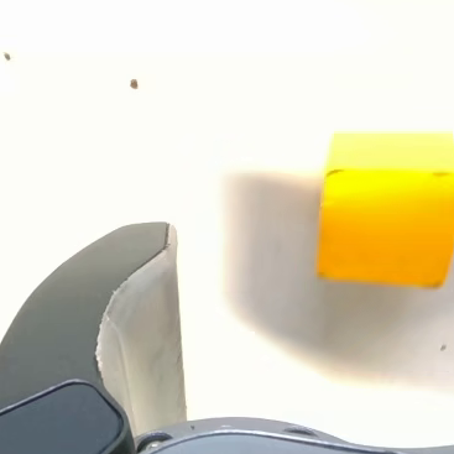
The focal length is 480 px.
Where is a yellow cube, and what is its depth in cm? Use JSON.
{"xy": [392, 207], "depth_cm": 14.7}
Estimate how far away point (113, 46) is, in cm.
18.9
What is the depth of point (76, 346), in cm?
8.2
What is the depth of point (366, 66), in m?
0.165
